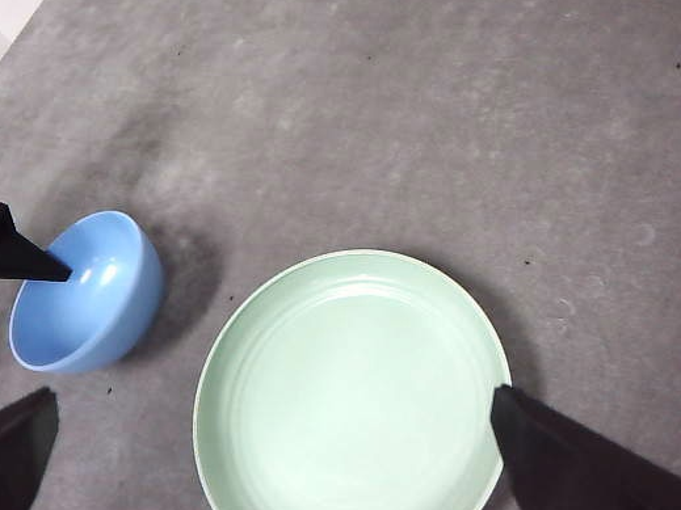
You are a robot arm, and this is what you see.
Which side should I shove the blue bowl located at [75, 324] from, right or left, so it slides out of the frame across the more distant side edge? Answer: left
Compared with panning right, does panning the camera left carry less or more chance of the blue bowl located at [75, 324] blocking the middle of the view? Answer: more
